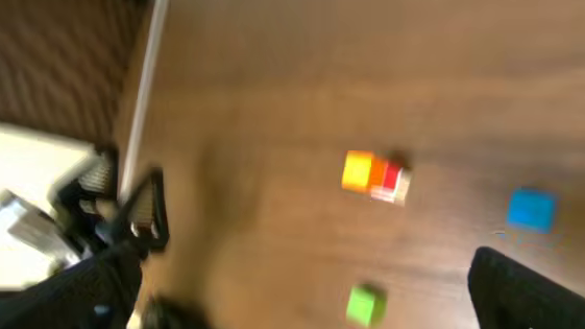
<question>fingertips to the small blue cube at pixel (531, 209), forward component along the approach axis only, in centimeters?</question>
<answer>13.5 cm</answer>
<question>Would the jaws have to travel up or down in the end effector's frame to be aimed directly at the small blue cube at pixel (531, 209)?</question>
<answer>down</answer>
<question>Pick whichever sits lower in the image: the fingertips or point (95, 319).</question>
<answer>point (95, 319)</answer>
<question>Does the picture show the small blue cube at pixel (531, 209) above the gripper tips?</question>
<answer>yes</answer>
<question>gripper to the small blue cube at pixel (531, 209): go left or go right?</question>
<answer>right</answer>
